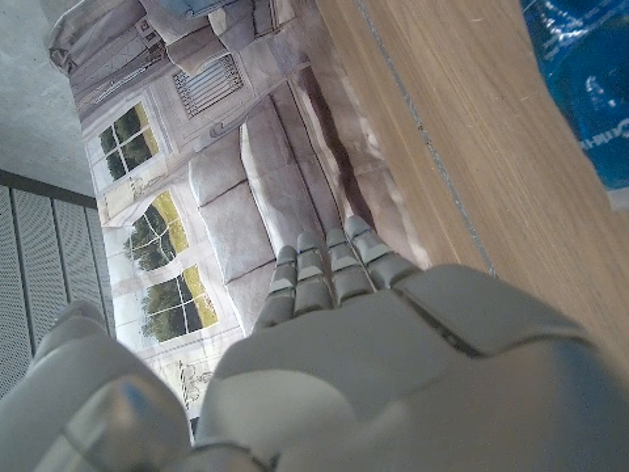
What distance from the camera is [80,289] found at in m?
1.394

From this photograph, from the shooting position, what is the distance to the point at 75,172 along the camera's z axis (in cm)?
144.8

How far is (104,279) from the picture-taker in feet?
5.063

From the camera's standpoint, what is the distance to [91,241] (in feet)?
5.131

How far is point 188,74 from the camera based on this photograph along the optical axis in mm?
836

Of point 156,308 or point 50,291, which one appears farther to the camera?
point 50,291

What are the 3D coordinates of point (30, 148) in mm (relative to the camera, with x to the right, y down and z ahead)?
(-1308, -370, 1206)

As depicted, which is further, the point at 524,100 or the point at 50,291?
the point at 50,291

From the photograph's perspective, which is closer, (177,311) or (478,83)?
(478,83)

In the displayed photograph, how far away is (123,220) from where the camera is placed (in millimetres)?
784

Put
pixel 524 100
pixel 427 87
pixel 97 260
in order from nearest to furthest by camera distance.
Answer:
1. pixel 524 100
2. pixel 427 87
3. pixel 97 260

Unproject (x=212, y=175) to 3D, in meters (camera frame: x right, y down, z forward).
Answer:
(-0.250, -0.135, 0.690)

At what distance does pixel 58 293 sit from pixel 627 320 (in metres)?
1.813

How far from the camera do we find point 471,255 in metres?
0.420

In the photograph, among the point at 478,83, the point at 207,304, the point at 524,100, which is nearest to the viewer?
the point at 524,100

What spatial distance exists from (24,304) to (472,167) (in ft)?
5.507

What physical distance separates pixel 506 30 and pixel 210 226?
0.618 meters

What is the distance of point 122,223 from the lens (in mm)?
788

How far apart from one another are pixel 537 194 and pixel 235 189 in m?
0.562

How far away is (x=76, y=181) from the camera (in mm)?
1503

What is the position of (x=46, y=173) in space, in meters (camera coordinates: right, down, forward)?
(-1.398, -0.299, 1.372)

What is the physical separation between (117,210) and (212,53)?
1.684 ft

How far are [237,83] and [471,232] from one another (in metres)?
0.705
